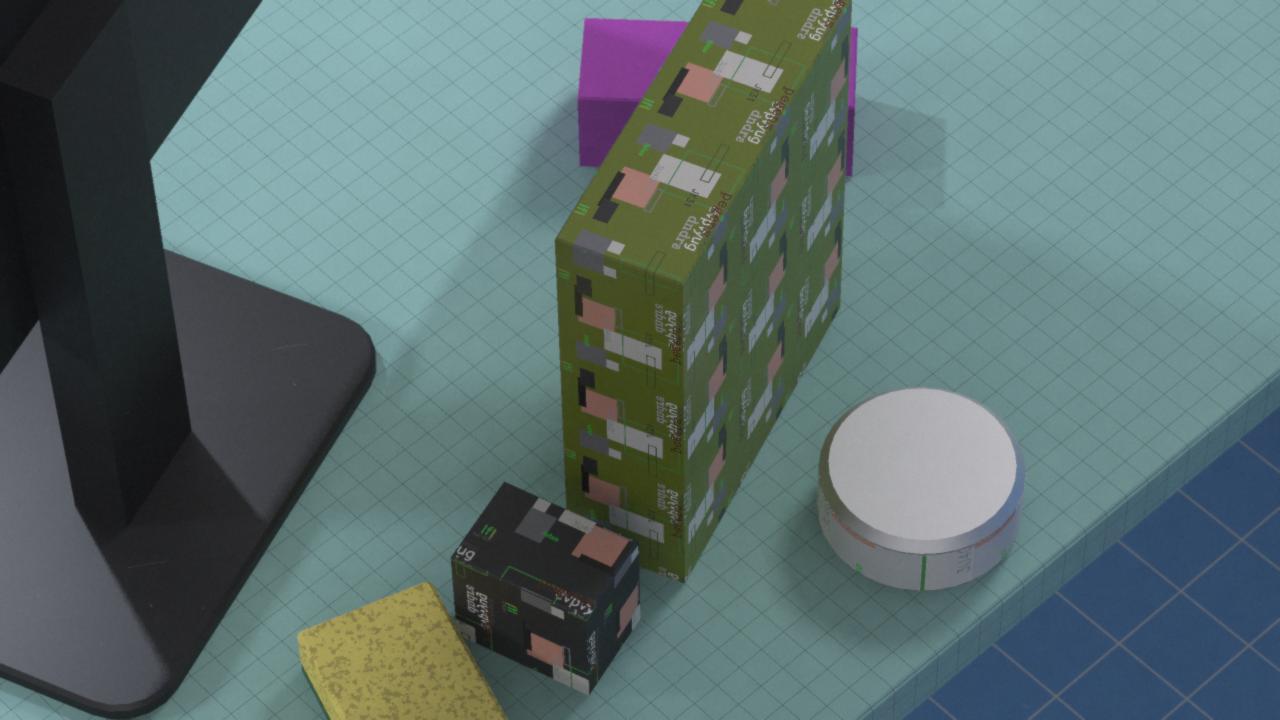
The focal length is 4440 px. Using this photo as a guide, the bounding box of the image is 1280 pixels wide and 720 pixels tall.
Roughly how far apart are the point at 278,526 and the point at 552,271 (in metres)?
0.18

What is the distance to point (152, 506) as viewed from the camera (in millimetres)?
1845

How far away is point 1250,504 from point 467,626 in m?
1.23

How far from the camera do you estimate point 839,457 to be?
1.82 m

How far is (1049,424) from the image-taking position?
1.88 m

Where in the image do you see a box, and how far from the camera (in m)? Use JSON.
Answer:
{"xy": [703, 271], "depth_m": 1.692}

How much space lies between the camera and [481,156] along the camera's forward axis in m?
1.97

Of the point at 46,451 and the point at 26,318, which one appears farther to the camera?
the point at 46,451

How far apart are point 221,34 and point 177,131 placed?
0.548 ft

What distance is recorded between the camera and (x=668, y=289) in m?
1.68

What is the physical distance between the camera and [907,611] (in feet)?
5.97

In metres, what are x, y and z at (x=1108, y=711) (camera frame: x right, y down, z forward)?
(0.299, 0.225, 2.839)

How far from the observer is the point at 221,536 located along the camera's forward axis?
1.83 metres

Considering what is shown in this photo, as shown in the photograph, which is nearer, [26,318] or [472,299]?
[26,318]

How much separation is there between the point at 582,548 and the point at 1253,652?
1.18 meters

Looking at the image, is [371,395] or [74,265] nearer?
[74,265]

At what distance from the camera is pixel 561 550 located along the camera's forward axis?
177.2 cm

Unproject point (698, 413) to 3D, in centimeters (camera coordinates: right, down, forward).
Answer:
(2.3, 2.1, 175.6)
